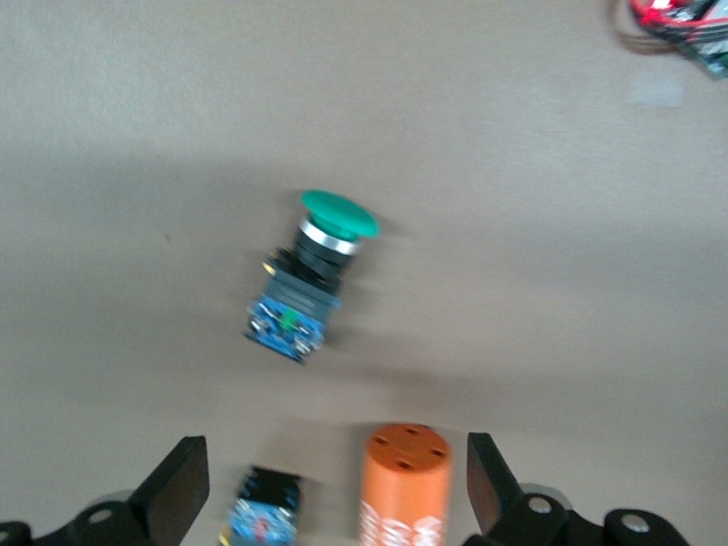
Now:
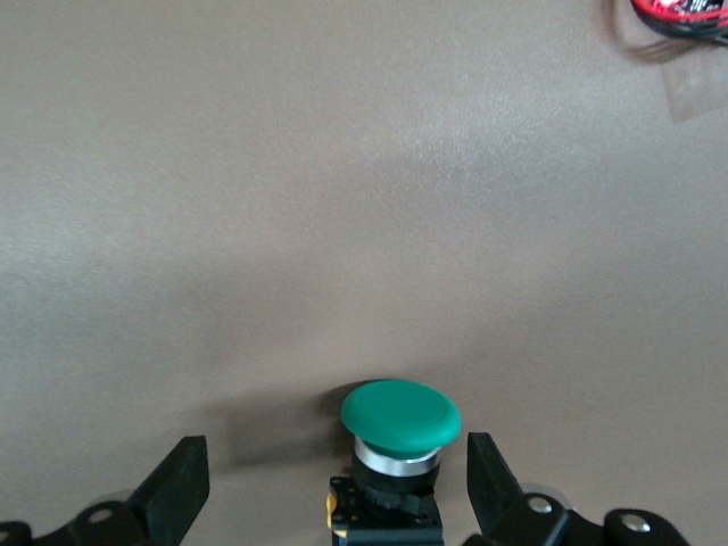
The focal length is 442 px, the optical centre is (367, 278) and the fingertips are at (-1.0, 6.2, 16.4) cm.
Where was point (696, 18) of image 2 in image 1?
[677, 24]
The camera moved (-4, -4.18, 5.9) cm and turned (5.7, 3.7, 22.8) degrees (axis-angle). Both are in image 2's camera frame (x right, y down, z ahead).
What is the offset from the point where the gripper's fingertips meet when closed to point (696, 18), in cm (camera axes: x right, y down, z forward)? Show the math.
Match in image 1: (677, 24)
Lens distortion: small
Without the rotation = (677, 24) rotated by (-5.7, -3.7, -22.8) degrees = (519, 2)
Parallax in x = 519 - 696 = -177 px
Pixels from centre = 519 - 367 = 152 px
Depth = (focal length * move right - pixels from centre * move ahead) / parallax = (442 * (-4) - 152 * 5.9) / (-177) = (-1768 - 896.8) / (-177) = -2664.8 / (-177) = 15.1 cm
Right of the camera = (x - centre x) * depth / focal length = (696 - 367) * 15.1 / 442 = 11.2 cm
Down from the camera = (y - centre y) * depth / focal length = (18 - 278) * 15.1 / 442 = -8.9 cm
From the fingertips = (right, down, depth) - fingertips = (11.2, -8.9, 15.1) - (-1.0, 6.2, 16.4) = (12.2, -15.1, -1.3) cm
Between the fingers? no
